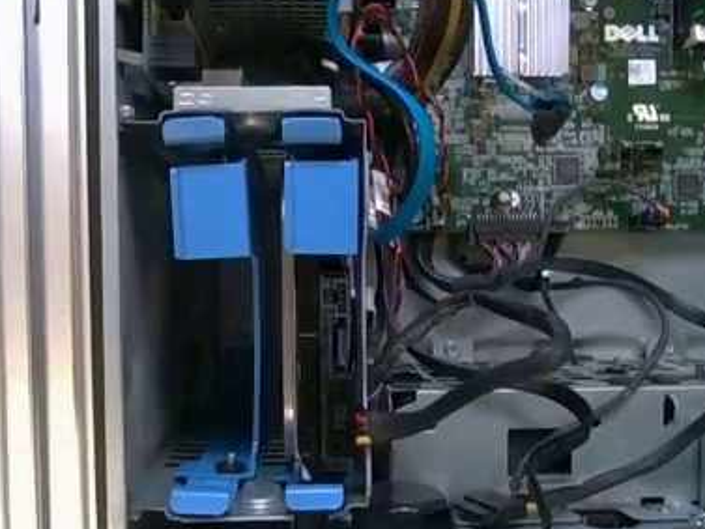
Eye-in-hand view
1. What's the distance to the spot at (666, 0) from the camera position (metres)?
0.361 metres
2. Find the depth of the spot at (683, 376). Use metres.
0.302 metres
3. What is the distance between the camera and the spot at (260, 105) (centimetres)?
20.9 centimetres
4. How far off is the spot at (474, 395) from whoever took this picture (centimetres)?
24.9 centimetres
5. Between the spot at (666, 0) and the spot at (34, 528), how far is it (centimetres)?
39.4 centimetres
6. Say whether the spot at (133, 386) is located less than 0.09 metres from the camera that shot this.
nope
